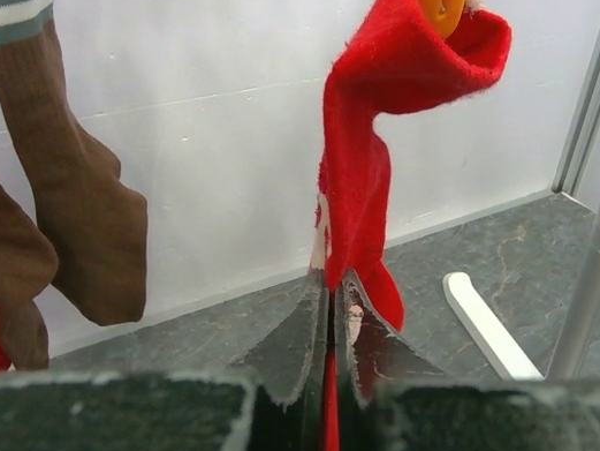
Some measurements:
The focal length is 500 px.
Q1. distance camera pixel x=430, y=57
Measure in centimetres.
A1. 9.4 centimetres

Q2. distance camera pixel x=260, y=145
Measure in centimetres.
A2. 54.3 centimetres

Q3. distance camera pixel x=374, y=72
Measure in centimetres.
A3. 9.9 centimetres

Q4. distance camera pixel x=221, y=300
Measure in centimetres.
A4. 60.2 centimetres

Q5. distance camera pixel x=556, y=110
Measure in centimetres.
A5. 69.6 centimetres

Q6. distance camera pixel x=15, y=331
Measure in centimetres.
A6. 37.0 centimetres

